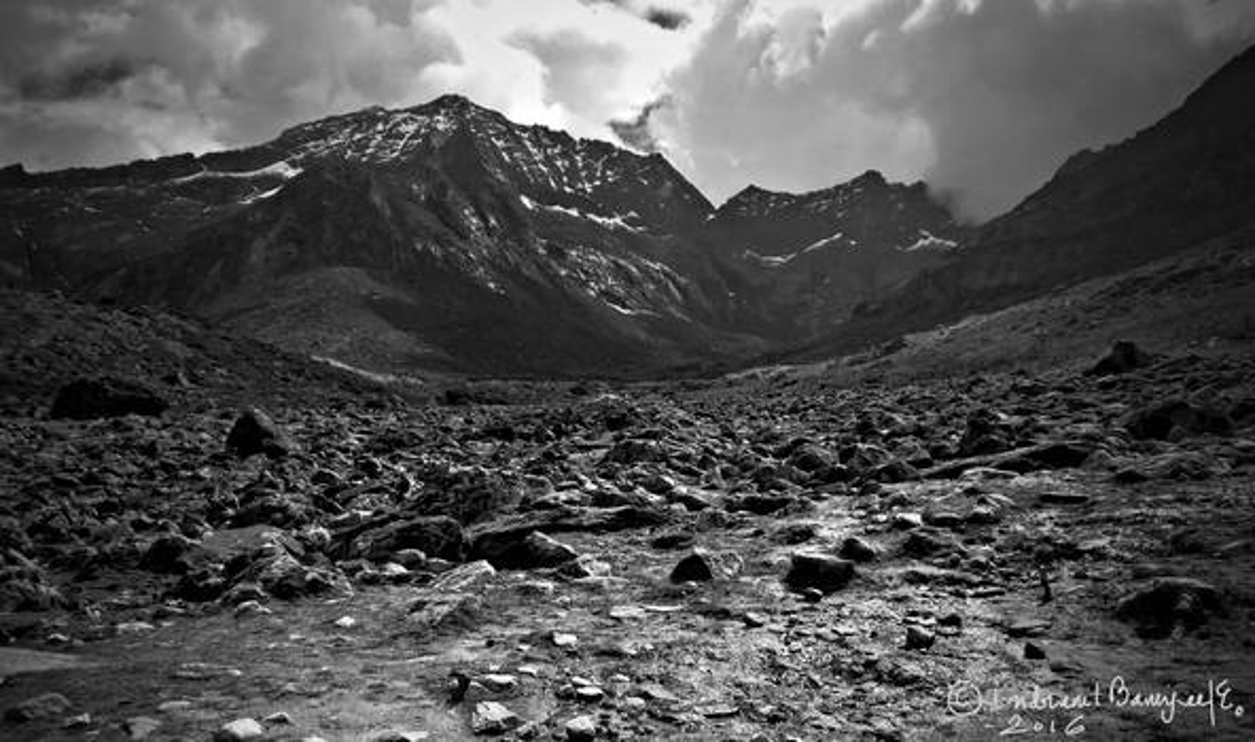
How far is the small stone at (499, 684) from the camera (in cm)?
634.0
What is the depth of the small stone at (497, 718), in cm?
568.8
